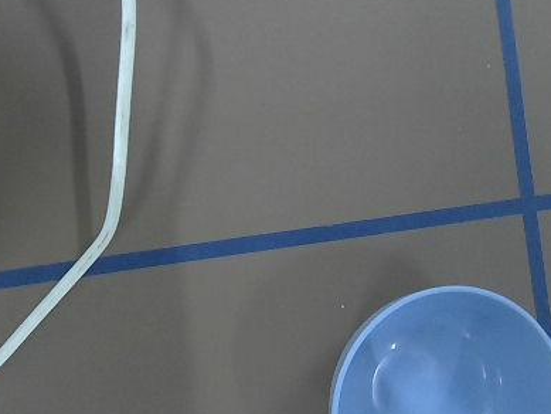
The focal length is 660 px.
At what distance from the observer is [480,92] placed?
414 mm

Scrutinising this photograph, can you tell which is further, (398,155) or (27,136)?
(398,155)

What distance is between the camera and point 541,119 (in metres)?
0.422

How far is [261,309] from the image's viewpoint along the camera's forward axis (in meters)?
0.387

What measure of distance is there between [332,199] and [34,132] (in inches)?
6.88

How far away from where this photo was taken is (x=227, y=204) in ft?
1.255

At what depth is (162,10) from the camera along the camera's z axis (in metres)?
0.375

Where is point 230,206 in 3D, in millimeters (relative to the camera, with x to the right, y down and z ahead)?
(-27, 0, 383)

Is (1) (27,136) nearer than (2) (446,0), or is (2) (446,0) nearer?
(1) (27,136)

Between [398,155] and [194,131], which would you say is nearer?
[194,131]

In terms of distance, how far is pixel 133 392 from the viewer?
372 millimetres

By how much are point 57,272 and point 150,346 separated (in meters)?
0.067

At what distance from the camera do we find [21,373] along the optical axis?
1.180ft

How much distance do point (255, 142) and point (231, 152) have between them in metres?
0.015

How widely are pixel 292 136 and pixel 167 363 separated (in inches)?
5.93

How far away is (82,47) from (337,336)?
0.734 feet

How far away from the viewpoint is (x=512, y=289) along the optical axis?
1.372 ft

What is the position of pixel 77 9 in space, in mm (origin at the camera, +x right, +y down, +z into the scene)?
(-111, -111, 366)

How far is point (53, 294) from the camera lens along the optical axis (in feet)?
1.169

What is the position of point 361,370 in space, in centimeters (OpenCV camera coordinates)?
(5.1, 9.7, 39.0)

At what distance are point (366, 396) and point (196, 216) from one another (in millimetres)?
146
